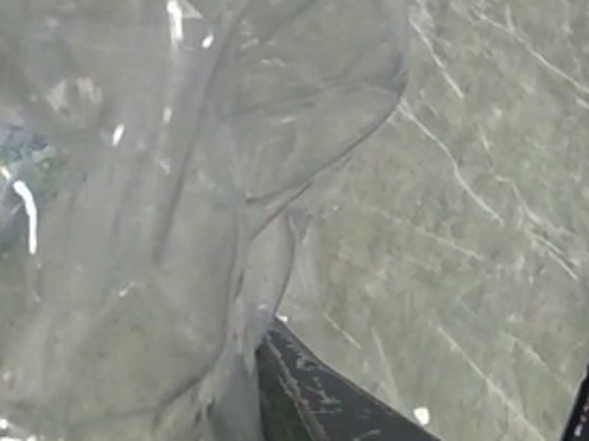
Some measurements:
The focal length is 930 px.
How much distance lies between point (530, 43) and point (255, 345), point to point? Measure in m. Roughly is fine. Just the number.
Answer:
0.65
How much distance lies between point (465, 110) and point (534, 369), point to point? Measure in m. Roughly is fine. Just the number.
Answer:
0.19
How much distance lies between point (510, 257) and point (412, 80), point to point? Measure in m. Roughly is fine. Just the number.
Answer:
0.15
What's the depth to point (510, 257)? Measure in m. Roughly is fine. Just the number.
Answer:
0.62
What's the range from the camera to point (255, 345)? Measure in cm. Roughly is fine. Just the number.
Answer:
12
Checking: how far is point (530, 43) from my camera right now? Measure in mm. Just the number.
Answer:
728
